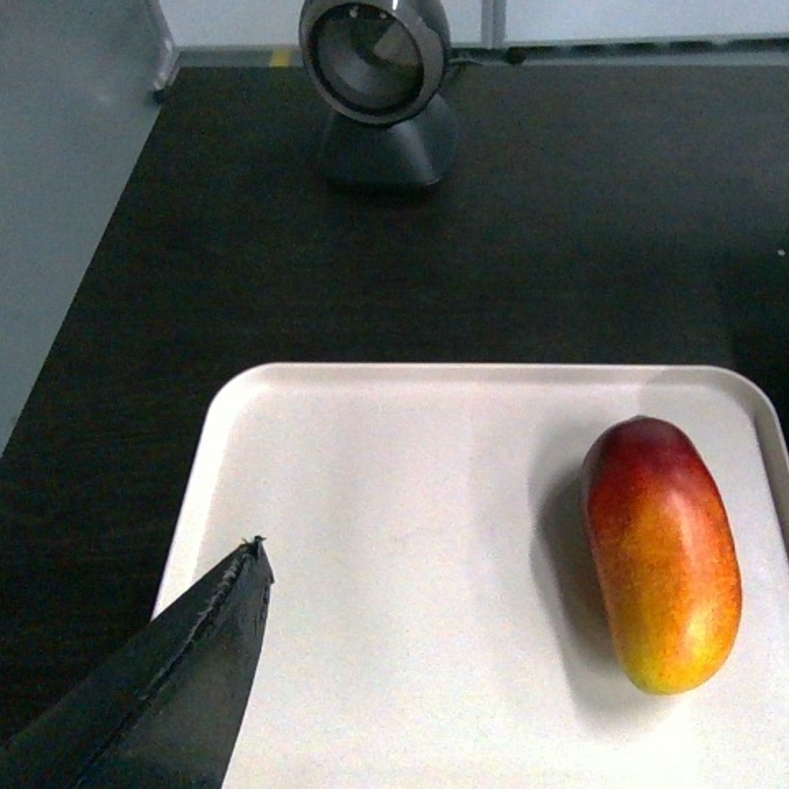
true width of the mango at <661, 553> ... 2.2 in
